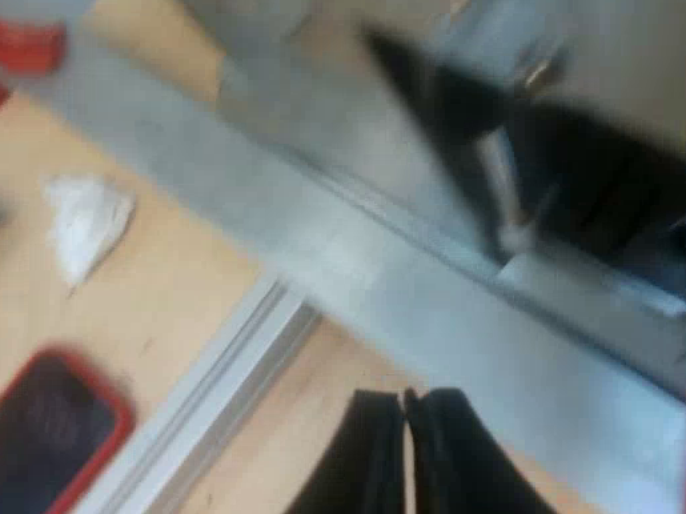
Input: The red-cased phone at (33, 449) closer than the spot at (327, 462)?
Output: No
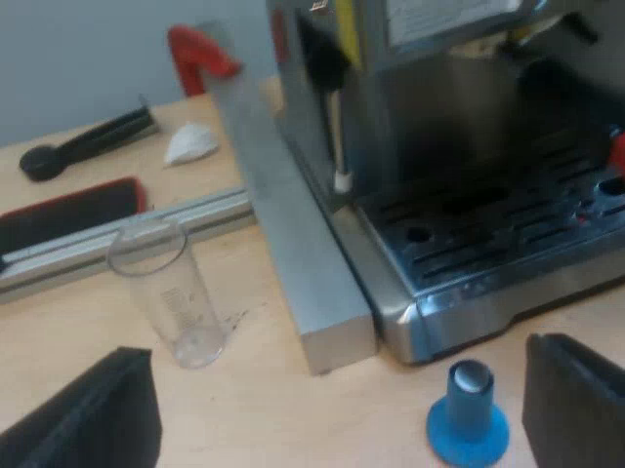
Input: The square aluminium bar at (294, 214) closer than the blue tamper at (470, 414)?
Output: No
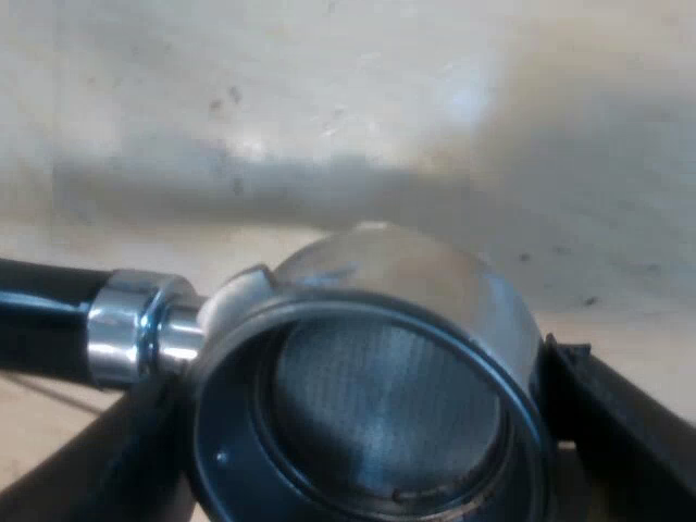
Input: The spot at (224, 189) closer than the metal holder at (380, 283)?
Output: No
